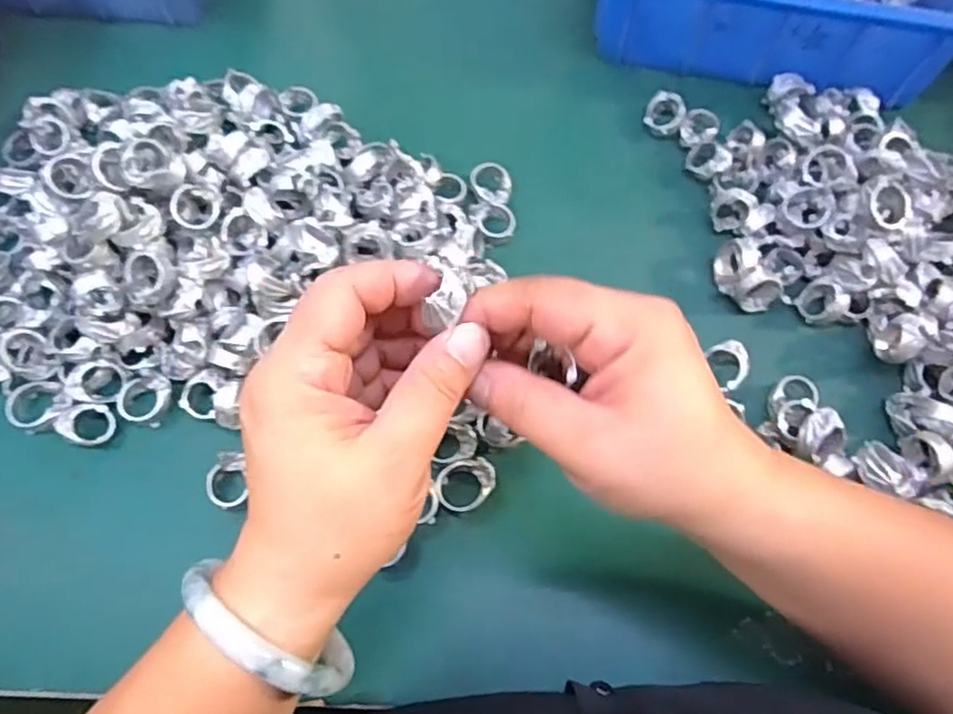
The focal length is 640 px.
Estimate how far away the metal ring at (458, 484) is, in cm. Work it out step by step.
Opposite edges: (433, 484), (496, 484)
Real size ≈ 3.4 cm
Apparent size = 496 − 433 = 63 px
Depth = focal length × real size ÷ apparent size = 640 × 3.4 ÷ 63 = 34.5 cm
